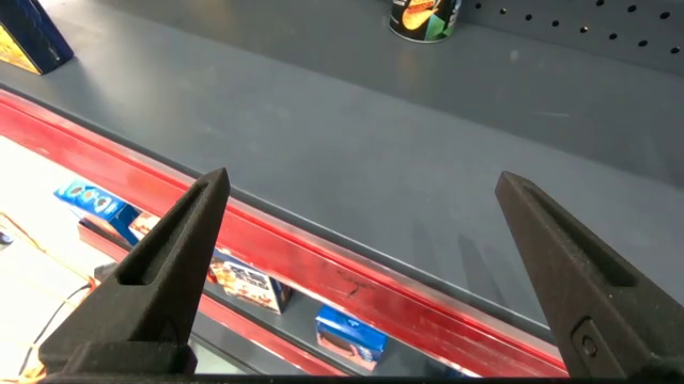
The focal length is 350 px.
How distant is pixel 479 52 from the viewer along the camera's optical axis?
319 mm

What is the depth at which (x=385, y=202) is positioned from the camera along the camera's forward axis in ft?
0.705

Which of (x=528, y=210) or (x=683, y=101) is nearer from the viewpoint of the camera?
(x=528, y=210)

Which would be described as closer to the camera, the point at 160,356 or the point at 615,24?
the point at 160,356

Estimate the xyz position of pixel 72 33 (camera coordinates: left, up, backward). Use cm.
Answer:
(25.1, 14.8, -32.4)

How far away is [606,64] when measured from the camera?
12.23 inches

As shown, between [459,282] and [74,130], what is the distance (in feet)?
0.920

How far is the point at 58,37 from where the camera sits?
27.7 centimetres

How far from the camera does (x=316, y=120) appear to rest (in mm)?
258

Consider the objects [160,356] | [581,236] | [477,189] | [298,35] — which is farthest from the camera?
[298,35]

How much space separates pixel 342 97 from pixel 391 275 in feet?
0.493

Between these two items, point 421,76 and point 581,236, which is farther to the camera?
point 421,76

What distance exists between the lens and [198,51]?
0.310 m

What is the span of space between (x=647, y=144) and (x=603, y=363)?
0.253 m

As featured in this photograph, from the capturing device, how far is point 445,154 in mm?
241

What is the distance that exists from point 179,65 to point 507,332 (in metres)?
0.308

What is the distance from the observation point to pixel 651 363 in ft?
0.204

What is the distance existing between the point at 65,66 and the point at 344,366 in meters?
0.496

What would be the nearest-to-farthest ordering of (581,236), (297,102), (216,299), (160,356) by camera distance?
1. (160,356)
2. (581,236)
3. (297,102)
4. (216,299)

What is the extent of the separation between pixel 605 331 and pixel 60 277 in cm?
145.2

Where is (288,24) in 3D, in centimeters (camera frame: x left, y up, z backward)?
(5.2, 16.5, -34.2)

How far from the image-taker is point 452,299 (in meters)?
0.179

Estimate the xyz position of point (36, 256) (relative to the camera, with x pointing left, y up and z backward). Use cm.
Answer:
(103.2, -22.3, -117.6)
